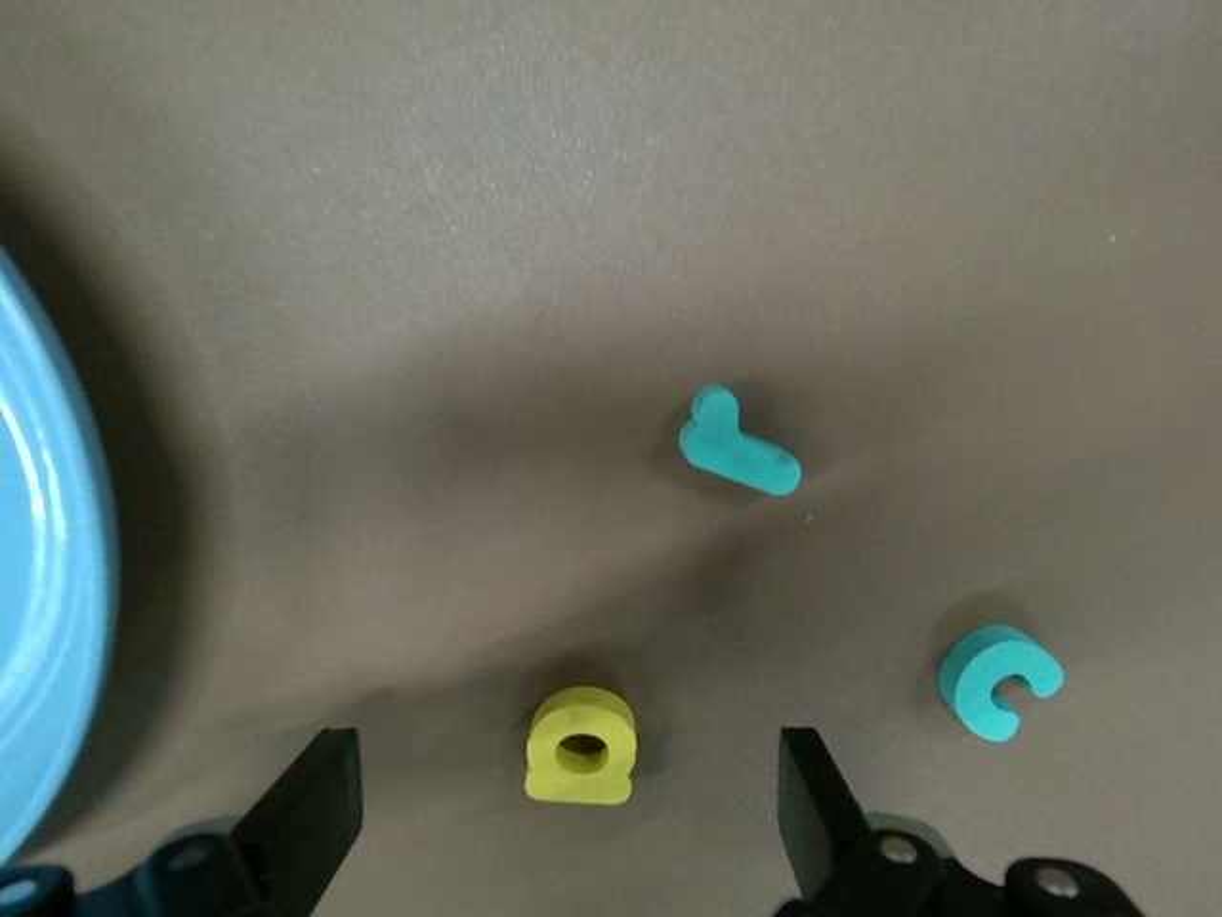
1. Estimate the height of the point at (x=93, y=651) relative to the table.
It's 1.1 in up.
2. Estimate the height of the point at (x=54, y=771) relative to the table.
Its height is 1.0 in.
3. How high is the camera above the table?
The camera is at 6.0 in.
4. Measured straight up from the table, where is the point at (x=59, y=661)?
Its height is 0.8 in.
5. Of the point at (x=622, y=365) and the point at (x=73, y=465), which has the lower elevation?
The point at (x=622, y=365) is lower.
